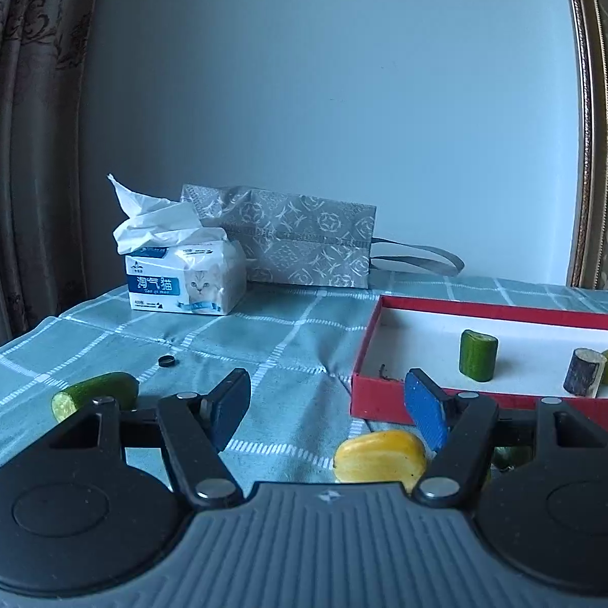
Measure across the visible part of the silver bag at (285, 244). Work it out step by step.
Real span: about 12.4 cm
Endpoints: (280, 282), (293, 195)
Apparent span = sqrt((293 - 280)^2 + (282 - 195)^2) = 88 px
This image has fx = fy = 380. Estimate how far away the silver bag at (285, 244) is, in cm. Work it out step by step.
Depth = focal length * real span / apparent span = 380 * 12.4 / 88 = 53.5 cm
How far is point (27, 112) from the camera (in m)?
0.603
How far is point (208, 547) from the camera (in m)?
0.045
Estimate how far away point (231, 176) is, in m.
0.841
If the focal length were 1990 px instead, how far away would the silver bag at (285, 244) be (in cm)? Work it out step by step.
Depth = focal length * real span / apparent span = 1990 * 12.4 / 88 = 280.4 cm
